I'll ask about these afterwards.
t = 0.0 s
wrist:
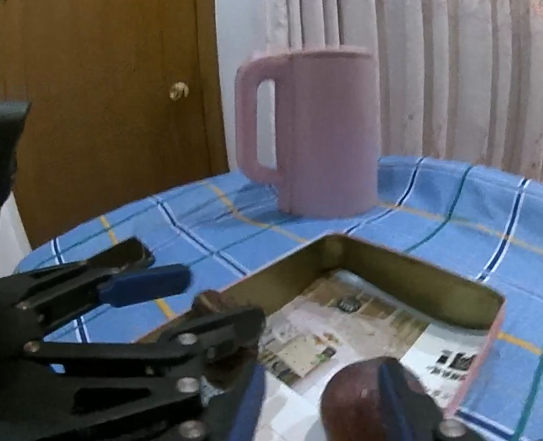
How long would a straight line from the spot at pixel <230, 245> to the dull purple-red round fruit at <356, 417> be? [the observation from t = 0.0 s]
0.261 m
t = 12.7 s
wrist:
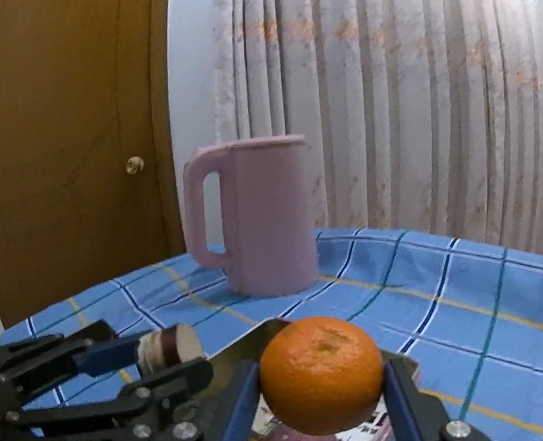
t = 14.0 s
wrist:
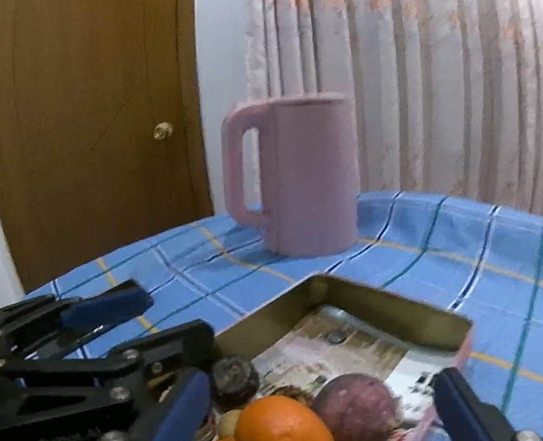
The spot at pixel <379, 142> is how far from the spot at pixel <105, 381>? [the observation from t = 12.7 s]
1.142 m
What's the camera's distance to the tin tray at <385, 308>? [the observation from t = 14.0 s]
0.250 m
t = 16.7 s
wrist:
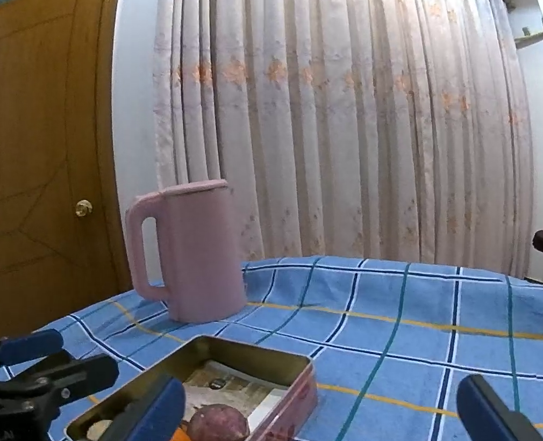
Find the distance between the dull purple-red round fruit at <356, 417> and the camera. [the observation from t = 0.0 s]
0.112 m
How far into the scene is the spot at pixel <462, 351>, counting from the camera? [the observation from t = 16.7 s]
0.312 m
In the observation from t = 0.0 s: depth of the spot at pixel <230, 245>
0.356 m
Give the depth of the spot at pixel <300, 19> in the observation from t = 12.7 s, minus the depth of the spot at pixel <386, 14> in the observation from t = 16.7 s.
-0.326 m
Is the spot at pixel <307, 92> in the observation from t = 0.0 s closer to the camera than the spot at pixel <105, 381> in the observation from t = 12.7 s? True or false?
false
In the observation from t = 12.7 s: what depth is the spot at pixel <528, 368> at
0.216 m
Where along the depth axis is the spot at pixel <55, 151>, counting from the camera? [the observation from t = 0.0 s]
0.895 m
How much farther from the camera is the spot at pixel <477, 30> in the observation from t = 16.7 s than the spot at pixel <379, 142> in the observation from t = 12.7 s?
0.453 m
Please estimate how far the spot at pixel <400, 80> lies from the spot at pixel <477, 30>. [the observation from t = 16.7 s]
1.016 m
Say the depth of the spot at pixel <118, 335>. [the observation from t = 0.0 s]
0.238 m
